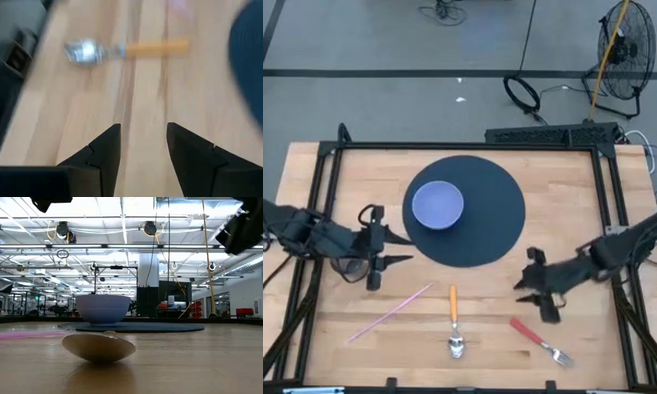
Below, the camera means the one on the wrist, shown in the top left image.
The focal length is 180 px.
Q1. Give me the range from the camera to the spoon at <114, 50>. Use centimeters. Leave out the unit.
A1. 28.7

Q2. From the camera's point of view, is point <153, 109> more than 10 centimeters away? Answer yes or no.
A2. Yes

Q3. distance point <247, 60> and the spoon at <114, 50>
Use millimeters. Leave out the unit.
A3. 190

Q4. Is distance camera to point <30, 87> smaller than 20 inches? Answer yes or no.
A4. Yes

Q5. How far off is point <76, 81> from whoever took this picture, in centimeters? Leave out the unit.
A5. 27.4

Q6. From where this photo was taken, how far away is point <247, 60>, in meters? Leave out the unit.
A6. 0.240

